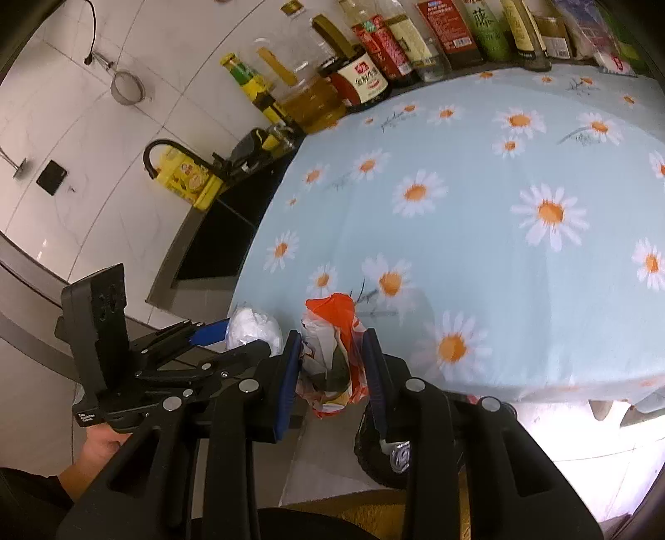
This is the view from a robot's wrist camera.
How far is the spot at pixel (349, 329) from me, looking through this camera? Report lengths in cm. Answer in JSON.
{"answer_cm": 12.2}
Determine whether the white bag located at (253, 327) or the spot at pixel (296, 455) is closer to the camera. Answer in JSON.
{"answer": "white bag located at (253, 327)"}
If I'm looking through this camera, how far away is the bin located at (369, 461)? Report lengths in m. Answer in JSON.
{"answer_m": 0.418}
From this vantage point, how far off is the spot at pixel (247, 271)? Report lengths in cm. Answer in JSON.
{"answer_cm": 35.9}
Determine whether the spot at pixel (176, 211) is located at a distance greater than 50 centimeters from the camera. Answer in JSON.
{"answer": true}
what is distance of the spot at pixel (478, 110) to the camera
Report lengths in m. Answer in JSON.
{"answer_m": 0.225}
